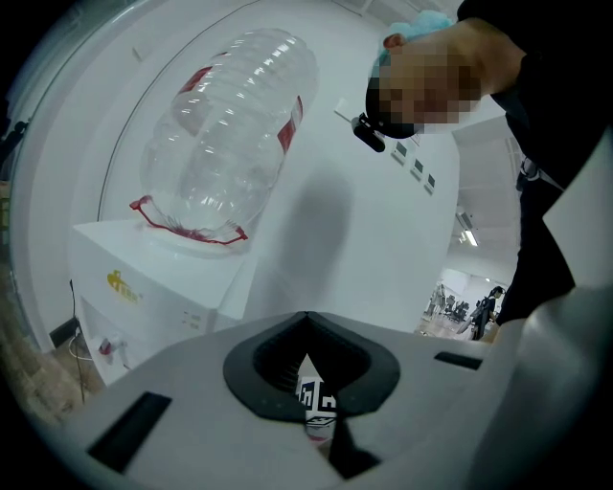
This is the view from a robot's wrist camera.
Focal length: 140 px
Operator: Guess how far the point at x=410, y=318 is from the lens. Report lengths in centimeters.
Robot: about 64.9 cm
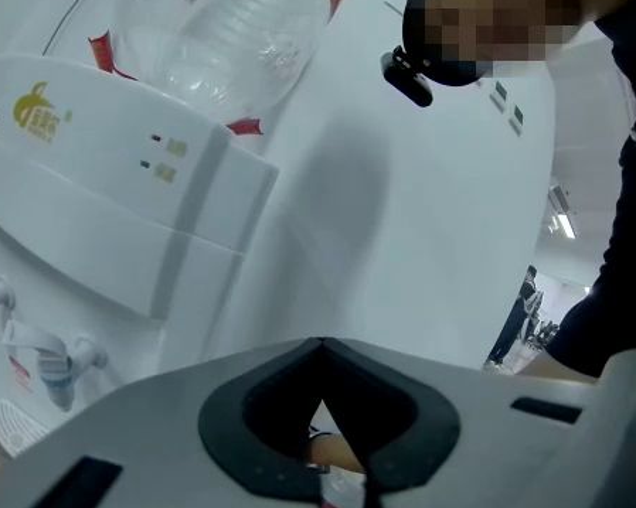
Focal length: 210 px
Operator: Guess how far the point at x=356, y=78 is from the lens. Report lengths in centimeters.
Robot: about 35.1 cm
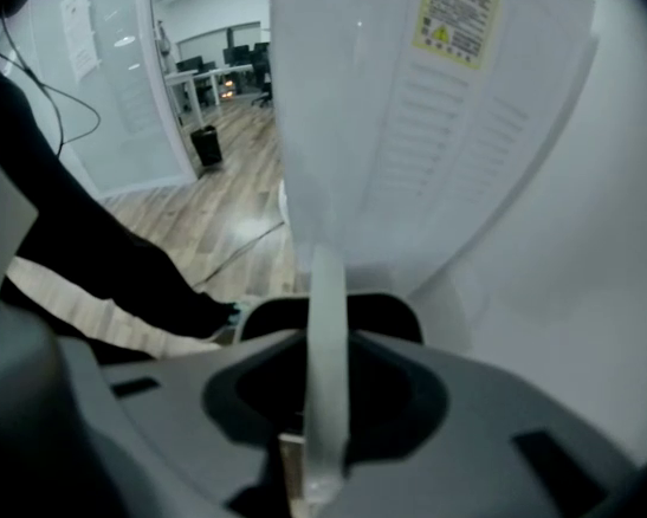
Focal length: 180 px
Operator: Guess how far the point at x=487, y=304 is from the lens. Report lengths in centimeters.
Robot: about 21.6 cm
